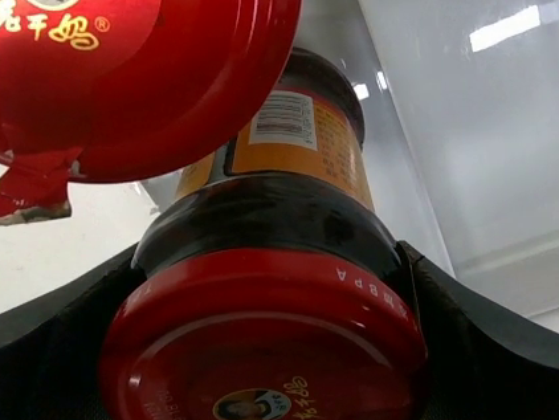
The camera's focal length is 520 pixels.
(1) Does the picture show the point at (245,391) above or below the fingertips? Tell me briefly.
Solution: The point at (245,391) appears below the fingertips in the picture.
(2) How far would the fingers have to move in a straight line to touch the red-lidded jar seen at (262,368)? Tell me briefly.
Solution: The distance separating the red-lidded jar seen at (262,368) from the fingertips is 5.9 centimeters.
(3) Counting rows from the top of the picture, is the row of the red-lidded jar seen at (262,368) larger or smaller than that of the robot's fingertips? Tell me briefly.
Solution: The row number is larger for the red-lidded jar seen at (262,368).
